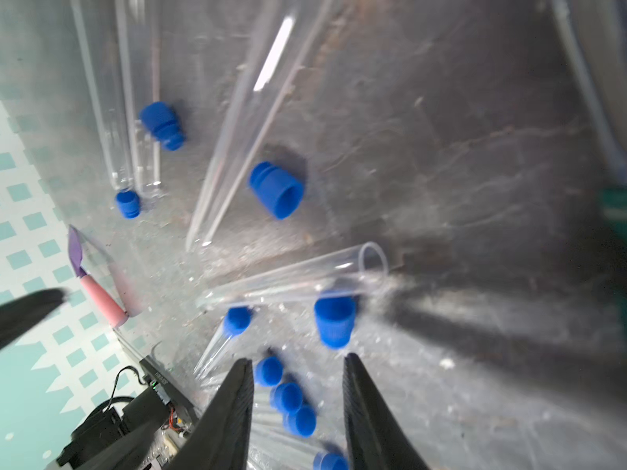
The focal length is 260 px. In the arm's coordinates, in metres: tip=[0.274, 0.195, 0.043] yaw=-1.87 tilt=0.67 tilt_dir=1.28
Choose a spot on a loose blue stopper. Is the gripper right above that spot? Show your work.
Loose blue stopper: at (333, 321)
Going straight down, the gripper lands at: (328, 340)
Error right in the image: about 0.002 m
Error up in the image: about 0.012 m
Image right, in the arm's axes = (cos(yaw), sin(yaw)) = (cos(-1.87), sin(-1.87)) = (-0.295, -0.956)
Image up, in the arm's axes = (-sin(yaw), cos(yaw)) = (0.956, -0.295)
Move = error right * image right + error up * image up = 0.002 * (-0.295, -0.956) + 0.012 * (0.956, -0.295) = (0.011, -0.005) m
Goal = tip + move = (0.274, 0.195) + (0.011, -0.005) = (0.285, 0.190) m
Distance to move = sqrt(0.011^2 + (-0.005)^2) = 0.012 m
Lined up (within 0.02 m)? 0.012 < 0.02, so yes
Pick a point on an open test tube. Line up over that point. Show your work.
Open test tube: at (291, 282)
Going straight down, the gripper lands at: (328, 340)
Error right in the image: about -0.031 m
Error up in the image: about 0.006 m
Image right, in the arm's axes = (cos(yaw), sin(yaw)) = (cos(-1.87), sin(-1.87)) = (-0.295, -0.956)
Image up, in the arm's axes = (-sin(yaw), cos(yaw)) = (0.956, -0.295)
Move = error right * image right + error up * image up = -0.031 * (-0.295, -0.956) + 0.006 * (0.956, -0.295) = (0.015, 0.028) m
Goal = tip + move = (0.274, 0.195) + (0.015, 0.028) = (0.289, 0.223) m
Distance to move = sqrt(0.015^2 + 0.028^2) = 0.032 m
Lined up before the move (within 0.02 m)? 0.032 >= 0.02, so no
